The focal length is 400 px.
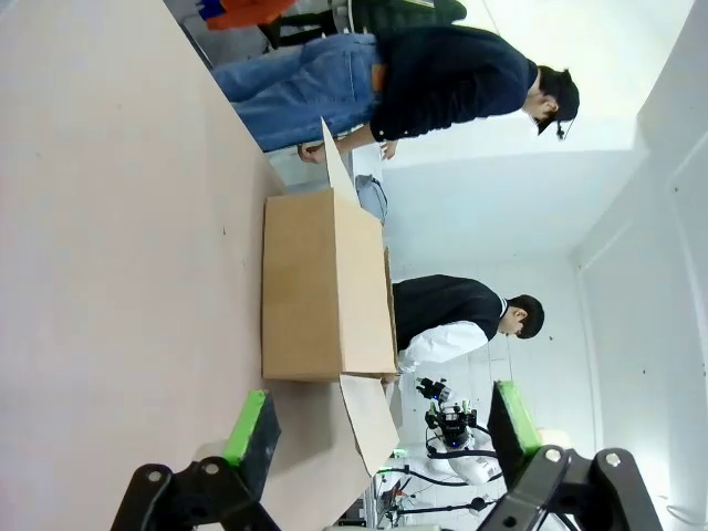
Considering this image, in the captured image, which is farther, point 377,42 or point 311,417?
point 377,42

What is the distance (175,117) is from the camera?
0.339m

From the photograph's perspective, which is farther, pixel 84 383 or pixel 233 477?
pixel 84 383

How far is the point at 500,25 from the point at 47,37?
2.229 meters

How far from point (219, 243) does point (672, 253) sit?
232.8 cm

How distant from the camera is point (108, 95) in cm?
24.6

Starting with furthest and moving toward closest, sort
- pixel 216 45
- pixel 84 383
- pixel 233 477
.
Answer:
pixel 216 45
pixel 84 383
pixel 233 477

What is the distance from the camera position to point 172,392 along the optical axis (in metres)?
0.297

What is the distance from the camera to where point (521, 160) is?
2011mm

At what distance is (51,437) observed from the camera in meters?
0.170

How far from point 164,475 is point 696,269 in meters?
2.299

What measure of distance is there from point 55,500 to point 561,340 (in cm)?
350.5

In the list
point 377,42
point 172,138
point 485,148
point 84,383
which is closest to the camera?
point 84,383

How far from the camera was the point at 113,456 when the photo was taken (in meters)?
0.217

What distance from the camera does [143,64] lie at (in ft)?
0.942

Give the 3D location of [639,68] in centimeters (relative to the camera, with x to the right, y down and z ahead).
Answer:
(159.1, -113.2, 161.8)

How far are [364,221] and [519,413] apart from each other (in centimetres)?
48.3

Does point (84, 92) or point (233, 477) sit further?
point (84, 92)

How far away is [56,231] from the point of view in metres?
0.199

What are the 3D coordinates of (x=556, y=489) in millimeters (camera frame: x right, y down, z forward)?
(50, 54, 80)

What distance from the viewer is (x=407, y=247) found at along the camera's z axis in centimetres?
298.1

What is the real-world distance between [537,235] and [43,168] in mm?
3143

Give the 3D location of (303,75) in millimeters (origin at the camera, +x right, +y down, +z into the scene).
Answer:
(-156, -608, 1142)
